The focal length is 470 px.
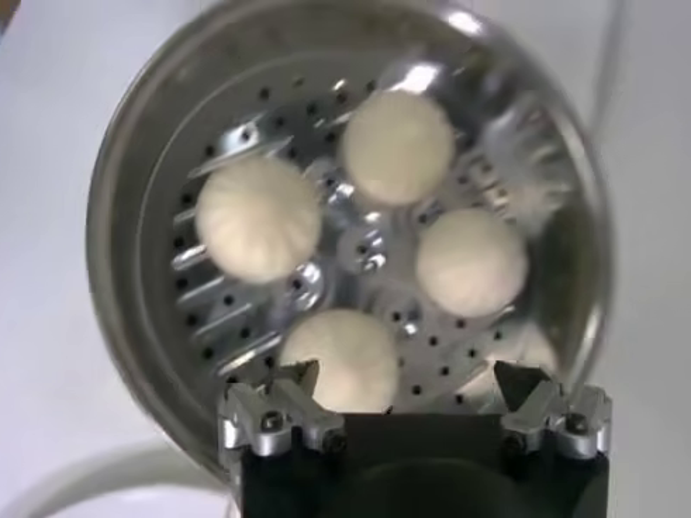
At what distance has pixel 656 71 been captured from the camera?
1.707ft

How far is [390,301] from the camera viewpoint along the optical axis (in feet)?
1.056

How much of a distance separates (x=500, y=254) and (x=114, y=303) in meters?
0.222

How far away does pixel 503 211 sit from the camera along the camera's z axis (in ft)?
1.153

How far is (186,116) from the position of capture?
0.296m

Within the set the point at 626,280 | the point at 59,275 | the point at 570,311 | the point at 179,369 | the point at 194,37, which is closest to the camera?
the point at 194,37

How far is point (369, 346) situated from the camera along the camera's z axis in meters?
0.289

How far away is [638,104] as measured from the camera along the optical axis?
52.7 cm

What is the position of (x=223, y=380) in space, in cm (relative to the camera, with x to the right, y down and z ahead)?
(-7.4, 7.4, 29.0)

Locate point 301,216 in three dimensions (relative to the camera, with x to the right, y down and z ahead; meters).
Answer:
(-0.025, -0.025, 0.281)

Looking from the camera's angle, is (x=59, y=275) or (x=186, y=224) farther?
(x=59, y=275)

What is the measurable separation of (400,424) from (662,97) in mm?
566

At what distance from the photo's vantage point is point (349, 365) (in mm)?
283

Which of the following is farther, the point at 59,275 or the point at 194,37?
the point at 59,275

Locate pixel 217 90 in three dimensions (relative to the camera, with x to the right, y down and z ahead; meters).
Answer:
(-0.081, -0.107, 0.307)

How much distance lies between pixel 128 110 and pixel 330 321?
6.20 inches

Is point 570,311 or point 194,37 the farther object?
point 570,311

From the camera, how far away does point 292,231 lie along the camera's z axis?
27.6cm

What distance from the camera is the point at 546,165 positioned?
1.043 ft

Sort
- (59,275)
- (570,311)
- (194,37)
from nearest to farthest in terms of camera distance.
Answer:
(194,37) < (570,311) < (59,275)

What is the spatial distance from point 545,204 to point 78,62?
0.432m

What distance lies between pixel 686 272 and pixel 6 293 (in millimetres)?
720

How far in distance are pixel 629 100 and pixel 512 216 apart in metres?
0.321
